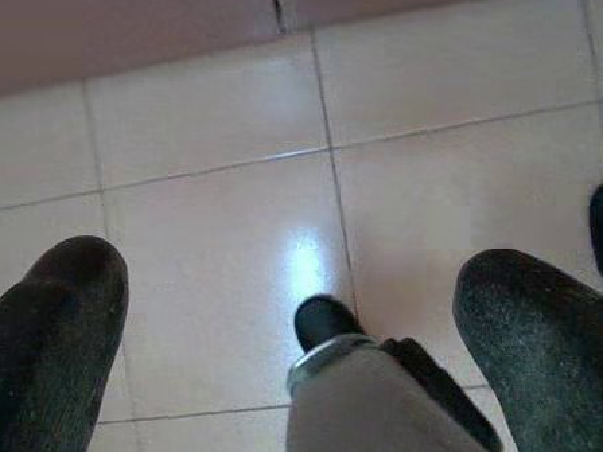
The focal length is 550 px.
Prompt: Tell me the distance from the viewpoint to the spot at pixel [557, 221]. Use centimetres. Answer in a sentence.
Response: The spot at pixel [557, 221] sits about 62.5 cm away.

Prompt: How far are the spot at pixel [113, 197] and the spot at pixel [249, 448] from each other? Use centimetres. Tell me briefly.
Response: Around 35.4 cm.

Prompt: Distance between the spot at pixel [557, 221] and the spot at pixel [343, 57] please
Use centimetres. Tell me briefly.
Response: About 30.7 cm, straight-line.

